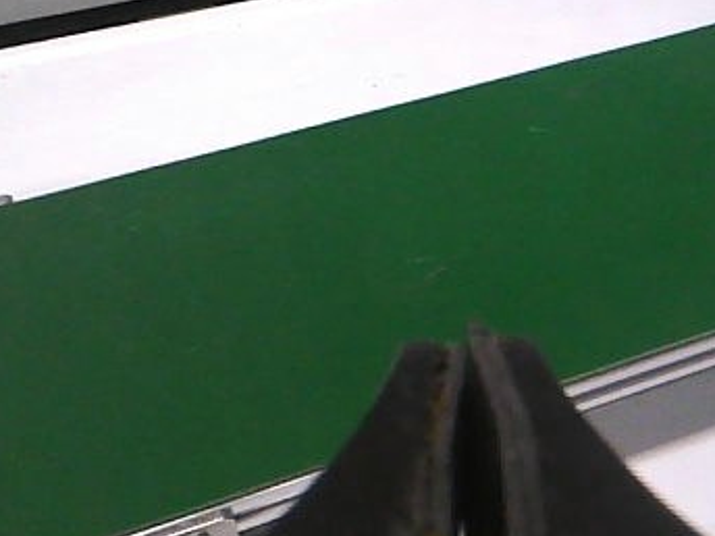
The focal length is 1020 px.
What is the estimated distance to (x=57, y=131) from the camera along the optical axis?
534 mm

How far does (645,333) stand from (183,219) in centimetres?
17.9

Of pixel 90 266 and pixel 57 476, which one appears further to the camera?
pixel 90 266

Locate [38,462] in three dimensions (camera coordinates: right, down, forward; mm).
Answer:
(-100, 61, 344)

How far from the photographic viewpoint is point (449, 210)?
15.58 inches

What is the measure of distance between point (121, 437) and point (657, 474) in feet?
0.660

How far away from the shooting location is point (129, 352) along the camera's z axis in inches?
14.45

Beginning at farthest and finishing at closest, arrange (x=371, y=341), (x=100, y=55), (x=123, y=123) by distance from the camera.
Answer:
(x=100, y=55), (x=123, y=123), (x=371, y=341)

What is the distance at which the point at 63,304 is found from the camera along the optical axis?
0.382m

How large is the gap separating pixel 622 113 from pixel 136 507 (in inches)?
9.56

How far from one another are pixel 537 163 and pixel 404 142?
56 mm

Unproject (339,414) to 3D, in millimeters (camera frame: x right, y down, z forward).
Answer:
(-5, 48, 346)

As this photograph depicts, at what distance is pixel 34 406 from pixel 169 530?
0.067 m

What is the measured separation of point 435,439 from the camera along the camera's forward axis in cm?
9.5

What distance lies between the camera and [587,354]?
13.84 inches

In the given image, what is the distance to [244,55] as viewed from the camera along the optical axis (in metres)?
0.563

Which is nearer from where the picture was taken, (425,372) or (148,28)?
(425,372)

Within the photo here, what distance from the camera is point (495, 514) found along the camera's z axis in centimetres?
9.7

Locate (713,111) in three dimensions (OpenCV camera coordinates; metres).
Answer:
(0.151, -0.066, 0.417)

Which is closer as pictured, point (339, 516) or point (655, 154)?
point (339, 516)

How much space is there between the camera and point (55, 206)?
1.347 ft

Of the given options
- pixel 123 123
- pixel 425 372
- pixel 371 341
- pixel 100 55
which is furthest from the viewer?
pixel 100 55

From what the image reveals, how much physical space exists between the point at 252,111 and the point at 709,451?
28.2cm
